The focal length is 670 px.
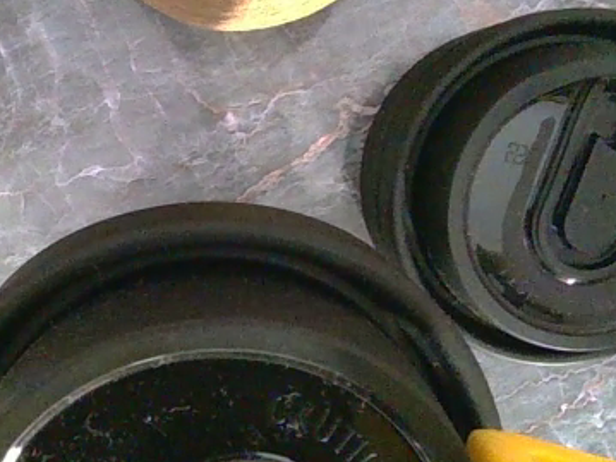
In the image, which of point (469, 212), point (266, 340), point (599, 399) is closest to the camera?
point (266, 340)

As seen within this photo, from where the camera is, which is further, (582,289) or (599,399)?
(599,399)

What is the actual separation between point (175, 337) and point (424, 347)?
3.9 centimetres

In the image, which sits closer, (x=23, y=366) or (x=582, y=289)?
(x=23, y=366)

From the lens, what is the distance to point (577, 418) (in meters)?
0.222

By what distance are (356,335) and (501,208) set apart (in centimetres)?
8.6

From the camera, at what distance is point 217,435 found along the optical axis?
0.266 feet

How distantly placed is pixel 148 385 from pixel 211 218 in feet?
0.081

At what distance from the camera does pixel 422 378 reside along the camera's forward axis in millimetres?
93

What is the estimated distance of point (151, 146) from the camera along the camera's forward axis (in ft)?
0.642

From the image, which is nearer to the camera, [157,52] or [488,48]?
[488,48]

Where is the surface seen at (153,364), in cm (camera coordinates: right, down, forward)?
(-1.8, 1.5, 7.5)

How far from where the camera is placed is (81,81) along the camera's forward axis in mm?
190

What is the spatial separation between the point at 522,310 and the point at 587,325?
0.055 ft

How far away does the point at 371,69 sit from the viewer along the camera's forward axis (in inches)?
7.81

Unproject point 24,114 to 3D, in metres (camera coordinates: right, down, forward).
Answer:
(-0.084, -0.035, 0.190)

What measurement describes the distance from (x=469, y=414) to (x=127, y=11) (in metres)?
0.147

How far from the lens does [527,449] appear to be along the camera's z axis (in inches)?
3.46

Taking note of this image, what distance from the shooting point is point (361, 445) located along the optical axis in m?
0.083

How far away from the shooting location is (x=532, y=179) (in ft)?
0.521

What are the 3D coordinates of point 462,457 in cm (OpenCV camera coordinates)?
(1.8, 2.7, 8.4)

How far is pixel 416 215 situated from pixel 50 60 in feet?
0.372

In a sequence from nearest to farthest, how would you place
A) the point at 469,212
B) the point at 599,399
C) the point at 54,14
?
the point at 469,212, the point at 54,14, the point at 599,399
